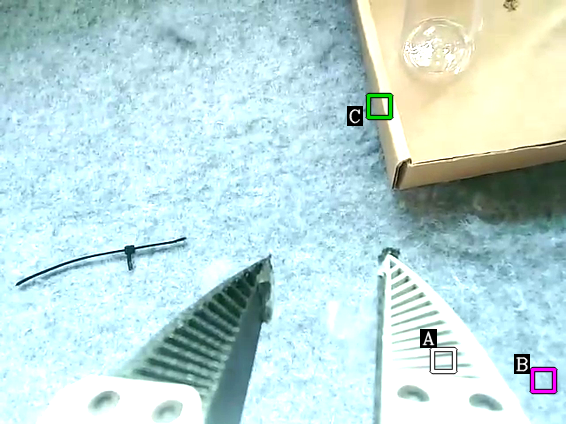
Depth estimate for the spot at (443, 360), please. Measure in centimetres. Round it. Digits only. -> 8
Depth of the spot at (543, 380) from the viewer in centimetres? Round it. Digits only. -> 18
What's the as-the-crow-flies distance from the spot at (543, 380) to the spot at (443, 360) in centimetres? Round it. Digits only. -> 13
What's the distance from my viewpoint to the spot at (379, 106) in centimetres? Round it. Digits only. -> 19
